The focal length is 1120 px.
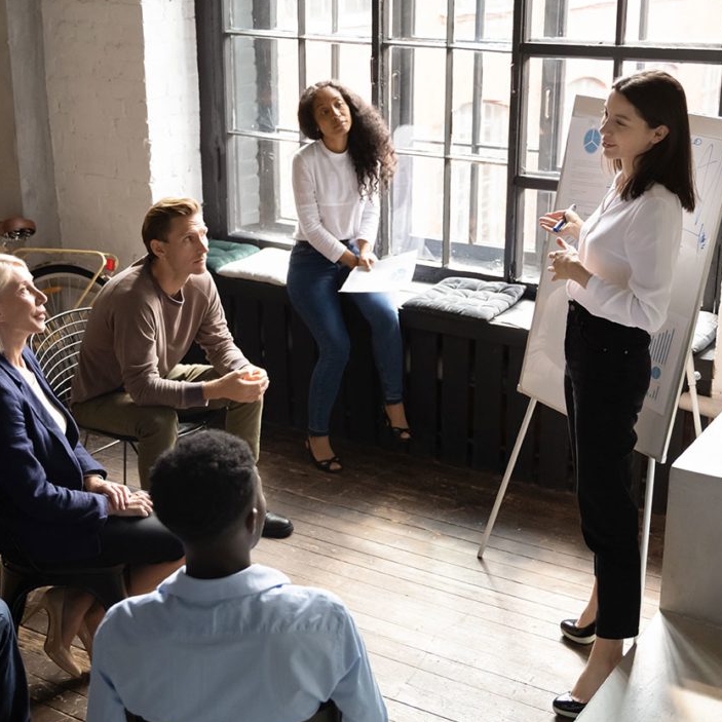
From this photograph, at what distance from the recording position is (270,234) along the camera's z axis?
498 cm

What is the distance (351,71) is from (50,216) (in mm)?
1542

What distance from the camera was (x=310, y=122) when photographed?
4.21 m

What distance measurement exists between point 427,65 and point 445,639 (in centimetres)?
224

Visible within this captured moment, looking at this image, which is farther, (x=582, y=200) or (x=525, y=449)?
(x=525, y=449)

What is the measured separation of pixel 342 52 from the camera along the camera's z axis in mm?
4523

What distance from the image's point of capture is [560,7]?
157 inches

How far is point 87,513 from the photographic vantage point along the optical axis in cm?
275

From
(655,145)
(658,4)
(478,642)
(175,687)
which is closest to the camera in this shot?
(175,687)

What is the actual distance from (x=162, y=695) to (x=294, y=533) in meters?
2.25

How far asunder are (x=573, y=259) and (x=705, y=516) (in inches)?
27.7

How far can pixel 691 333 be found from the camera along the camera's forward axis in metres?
2.93

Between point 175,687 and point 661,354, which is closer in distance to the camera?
point 175,687

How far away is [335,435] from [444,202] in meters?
1.05

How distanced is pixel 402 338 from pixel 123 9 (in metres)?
1.77

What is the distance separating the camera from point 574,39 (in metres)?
3.99

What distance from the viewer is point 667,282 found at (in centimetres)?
263

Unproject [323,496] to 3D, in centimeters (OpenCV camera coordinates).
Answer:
(-14, 50, 413)

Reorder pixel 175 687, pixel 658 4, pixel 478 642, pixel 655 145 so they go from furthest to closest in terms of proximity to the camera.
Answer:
pixel 658 4 → pixel 478 642 → pixel 655 145 → pixel 175 687

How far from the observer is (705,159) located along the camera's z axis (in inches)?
117

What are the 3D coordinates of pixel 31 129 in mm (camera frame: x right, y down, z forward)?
(-1436, -1006, 4869)

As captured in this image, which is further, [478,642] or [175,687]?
[478,642]

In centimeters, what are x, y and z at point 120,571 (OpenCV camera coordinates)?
(-61, 53, 285)
